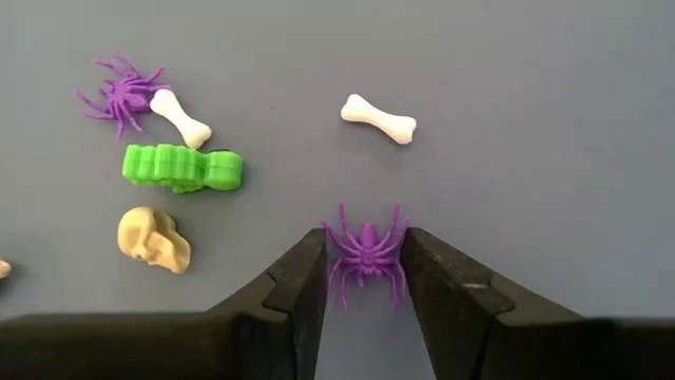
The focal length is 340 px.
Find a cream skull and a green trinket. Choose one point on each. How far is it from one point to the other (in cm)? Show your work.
Cream skull: at (155, 238), depth ~ 9.8 cm
Green trinket: at (180, 167), depth ~ 9.9 cm
Difference in the image plane ~ 2.2 cm
Depth difference = 9.9 - 9.8 = 0.1 cm
Distance = sqrt(difference in the image plane**2 + depth difference**2) = sqrt(2.2**2 + 0.1**2) = 2.2 cm
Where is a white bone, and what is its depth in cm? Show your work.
Location: (379, 119)
Opposite edges: (344, 105), (412, 133)
Apparent size = sqrt((412 - 344)**2 + (133 - 105)**2) = 74 px
Actual size ~ 2.3 cm
Depth = focal length * actual size / apparent size = 340 * 2.3 / 74 = 10.6 cm
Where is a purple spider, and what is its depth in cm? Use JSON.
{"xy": [366, 245], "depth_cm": 10.3}
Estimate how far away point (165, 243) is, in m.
0.10
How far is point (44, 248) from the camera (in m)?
0.11
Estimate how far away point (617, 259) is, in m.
0.10
